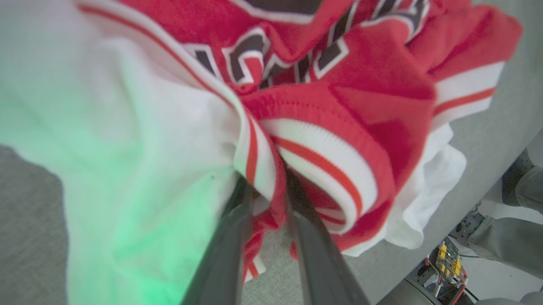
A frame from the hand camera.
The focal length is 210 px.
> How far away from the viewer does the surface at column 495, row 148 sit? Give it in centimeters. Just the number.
21.4
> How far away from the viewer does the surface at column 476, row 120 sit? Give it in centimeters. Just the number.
19.2
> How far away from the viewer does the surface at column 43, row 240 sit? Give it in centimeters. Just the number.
10.2
